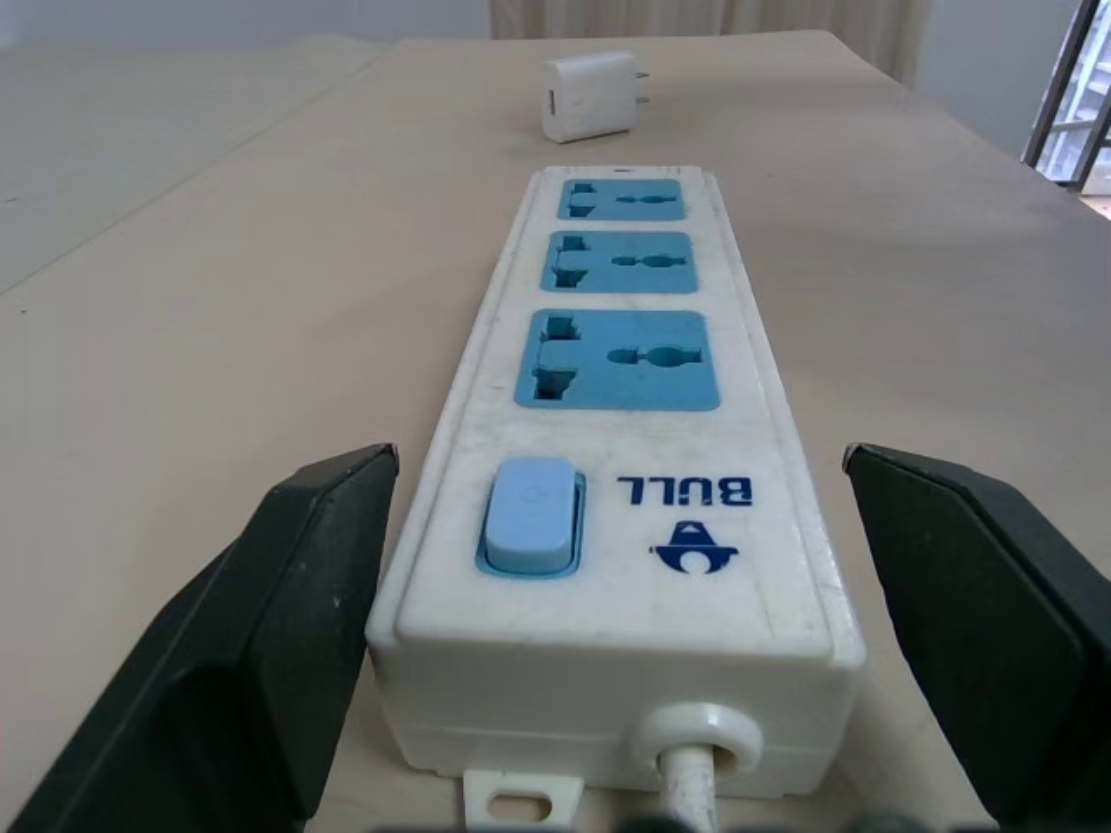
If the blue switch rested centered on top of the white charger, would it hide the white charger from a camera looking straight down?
no
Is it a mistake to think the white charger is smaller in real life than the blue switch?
yes
